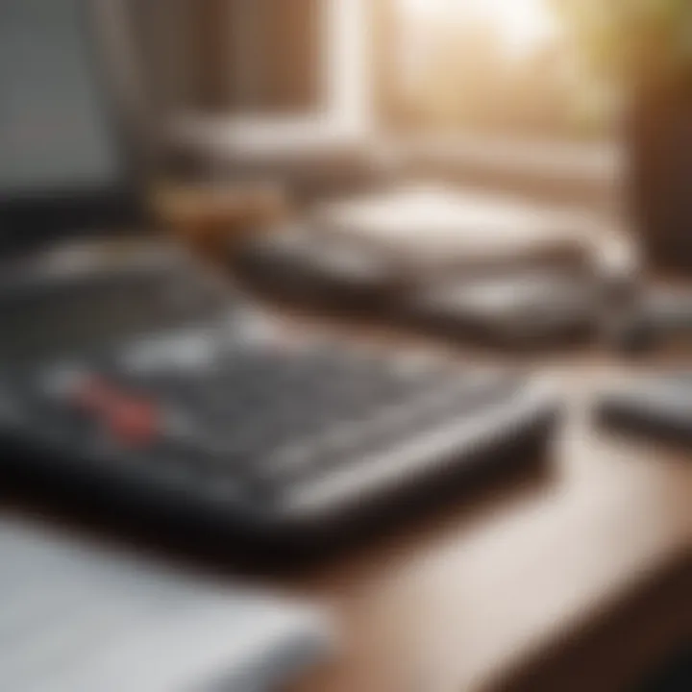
Can you tell how far the black device at (510, 308) is from the camera, in m? Round it. Answer in JSON.
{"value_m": 1.3}
